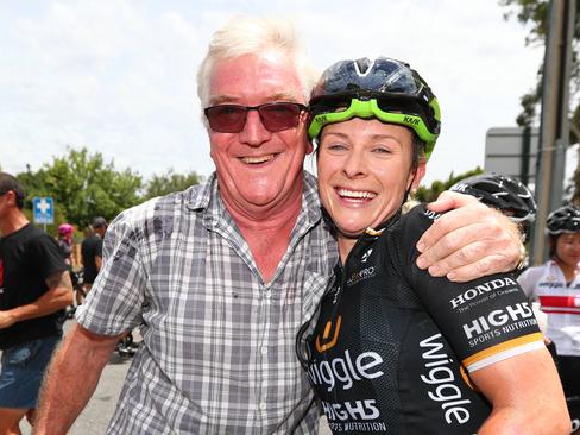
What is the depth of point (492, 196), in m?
2.037
